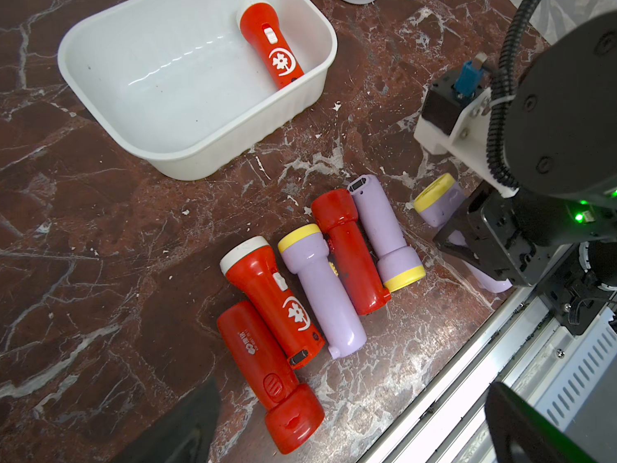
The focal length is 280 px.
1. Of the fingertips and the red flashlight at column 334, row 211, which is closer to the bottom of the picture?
the fingertips
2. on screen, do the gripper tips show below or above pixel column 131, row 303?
below
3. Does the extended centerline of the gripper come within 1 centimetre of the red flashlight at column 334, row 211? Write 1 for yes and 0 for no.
0
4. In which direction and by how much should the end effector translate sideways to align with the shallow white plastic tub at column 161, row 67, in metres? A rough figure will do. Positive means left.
+0.22
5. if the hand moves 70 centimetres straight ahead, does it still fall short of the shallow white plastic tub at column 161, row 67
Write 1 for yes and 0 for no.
0
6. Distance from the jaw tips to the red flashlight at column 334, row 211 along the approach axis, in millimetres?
198
